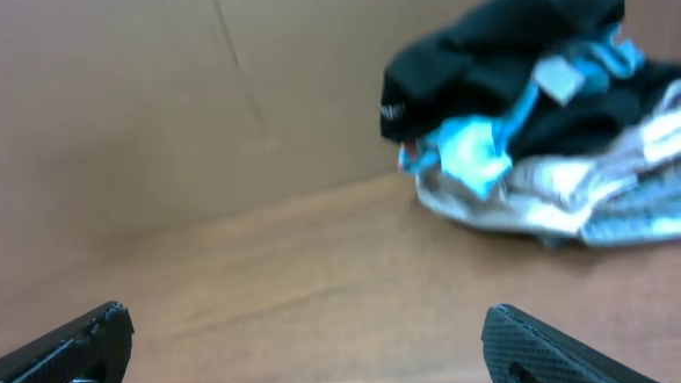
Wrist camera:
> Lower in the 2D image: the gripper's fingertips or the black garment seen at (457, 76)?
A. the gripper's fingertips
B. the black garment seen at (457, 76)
A
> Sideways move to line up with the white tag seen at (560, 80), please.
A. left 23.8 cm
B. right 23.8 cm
B
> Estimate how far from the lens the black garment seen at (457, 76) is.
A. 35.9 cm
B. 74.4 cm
A
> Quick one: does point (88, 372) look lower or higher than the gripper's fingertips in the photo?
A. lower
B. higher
A
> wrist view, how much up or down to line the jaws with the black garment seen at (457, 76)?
Up 1.7 cm.
